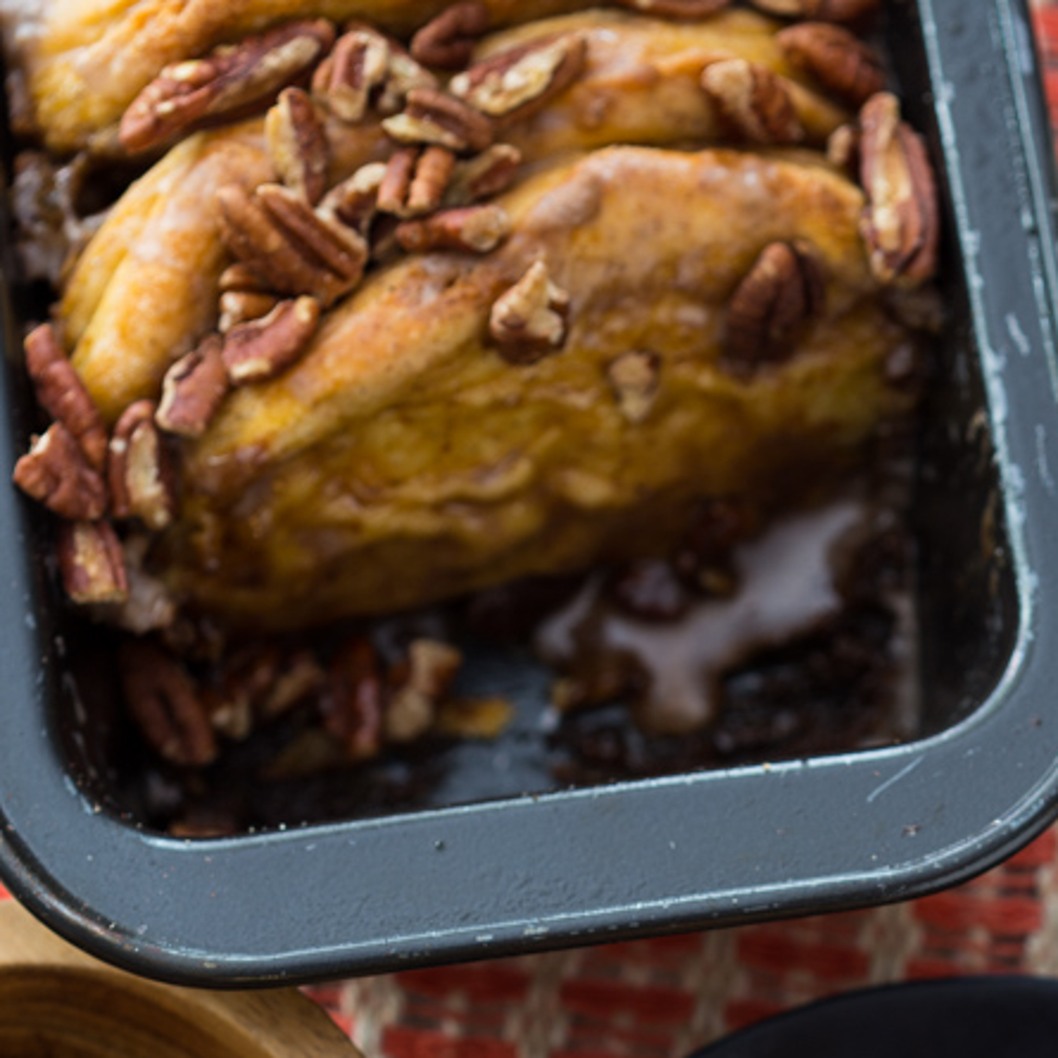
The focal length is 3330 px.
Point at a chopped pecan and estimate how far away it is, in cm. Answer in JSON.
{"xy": [222, 82], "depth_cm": 37.5}
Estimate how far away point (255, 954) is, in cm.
36.0
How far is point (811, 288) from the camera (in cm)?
38.8
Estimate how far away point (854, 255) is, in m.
0.388
